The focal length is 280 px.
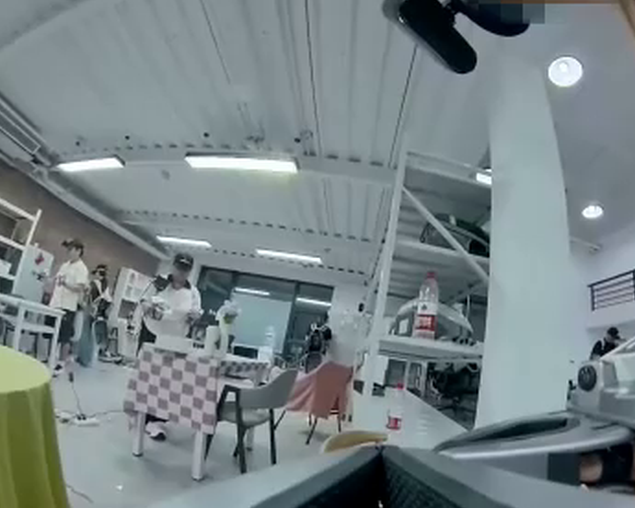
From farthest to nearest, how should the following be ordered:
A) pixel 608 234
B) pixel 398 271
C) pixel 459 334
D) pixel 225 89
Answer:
pixel 608 234 → pixel 225 89 → pixel 398 271 → pixel 459 334

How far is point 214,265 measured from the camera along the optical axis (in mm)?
5701

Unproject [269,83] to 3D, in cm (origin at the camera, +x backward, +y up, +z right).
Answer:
(-230.7, 145.0, -43.9)

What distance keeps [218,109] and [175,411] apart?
2630 millimetres

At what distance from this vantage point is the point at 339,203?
3889mm

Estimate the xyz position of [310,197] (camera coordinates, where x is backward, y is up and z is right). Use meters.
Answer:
(-3.929, 0.777, -0.109)

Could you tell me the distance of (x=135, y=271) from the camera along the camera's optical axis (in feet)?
18.327

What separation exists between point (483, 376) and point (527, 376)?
20.2cm

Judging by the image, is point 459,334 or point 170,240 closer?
point 459,334

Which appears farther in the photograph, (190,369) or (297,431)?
(297,431)

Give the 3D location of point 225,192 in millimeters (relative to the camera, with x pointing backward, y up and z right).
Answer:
(-4186, 923, -1357)

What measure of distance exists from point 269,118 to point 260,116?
0.299ft

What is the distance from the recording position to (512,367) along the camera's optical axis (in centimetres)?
75.5

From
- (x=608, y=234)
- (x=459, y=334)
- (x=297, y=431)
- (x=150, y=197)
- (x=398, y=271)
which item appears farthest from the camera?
(x=608, y=234)

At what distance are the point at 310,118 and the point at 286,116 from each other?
234 millimetres

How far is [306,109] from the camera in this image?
2501mm

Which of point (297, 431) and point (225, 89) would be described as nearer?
point (225, 89)

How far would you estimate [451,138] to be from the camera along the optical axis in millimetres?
2330

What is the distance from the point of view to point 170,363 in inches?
63.57

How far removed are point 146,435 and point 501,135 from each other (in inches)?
123.36

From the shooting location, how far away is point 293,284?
5470 millimetres

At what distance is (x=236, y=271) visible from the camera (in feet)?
18.483

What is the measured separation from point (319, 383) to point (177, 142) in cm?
319.2
